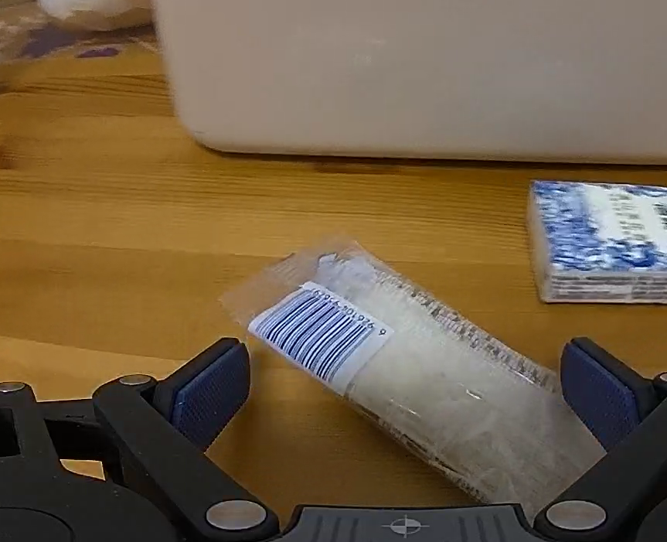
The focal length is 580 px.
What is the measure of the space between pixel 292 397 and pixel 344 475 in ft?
0.098

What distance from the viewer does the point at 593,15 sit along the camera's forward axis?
0.180 metres

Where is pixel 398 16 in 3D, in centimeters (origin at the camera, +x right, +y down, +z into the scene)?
(2.2, -8.9, 18.8)

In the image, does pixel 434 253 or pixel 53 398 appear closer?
pixel 53 398

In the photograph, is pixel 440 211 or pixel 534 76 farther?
pixel 440 211

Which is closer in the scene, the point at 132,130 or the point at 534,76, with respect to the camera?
the point at 534,76

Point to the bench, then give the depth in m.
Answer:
[22, 230], 0.224 m

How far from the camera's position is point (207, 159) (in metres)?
0.257

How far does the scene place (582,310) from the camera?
0.629ft

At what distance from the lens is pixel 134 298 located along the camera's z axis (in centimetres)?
19.8

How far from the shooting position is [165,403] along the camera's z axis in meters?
0.107

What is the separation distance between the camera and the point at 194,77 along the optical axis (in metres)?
0.220

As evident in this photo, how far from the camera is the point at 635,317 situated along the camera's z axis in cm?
18.8

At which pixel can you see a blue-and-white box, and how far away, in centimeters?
(621, 240), 18.4 centimeters

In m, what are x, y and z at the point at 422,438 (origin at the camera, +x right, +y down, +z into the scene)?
(0.022, 0.044, 0.145)

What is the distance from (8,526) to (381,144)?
0.207 meters

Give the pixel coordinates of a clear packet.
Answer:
(409, 369)

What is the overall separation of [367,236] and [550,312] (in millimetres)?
74

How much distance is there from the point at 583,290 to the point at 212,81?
0.533 ft

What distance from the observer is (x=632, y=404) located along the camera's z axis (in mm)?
99

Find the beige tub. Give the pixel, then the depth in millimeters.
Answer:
(447, 12), 185 millimeters
